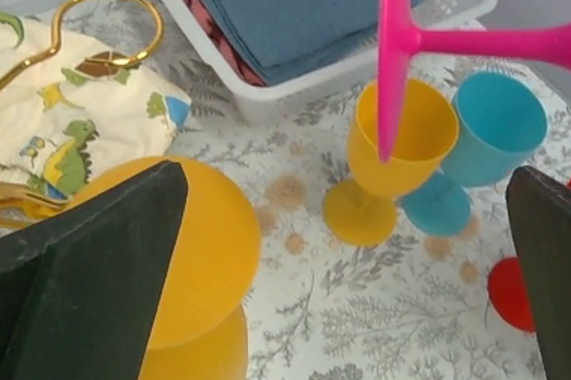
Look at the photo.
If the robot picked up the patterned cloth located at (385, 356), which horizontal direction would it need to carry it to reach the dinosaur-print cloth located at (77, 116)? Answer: left
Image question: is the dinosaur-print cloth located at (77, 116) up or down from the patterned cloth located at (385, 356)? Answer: up
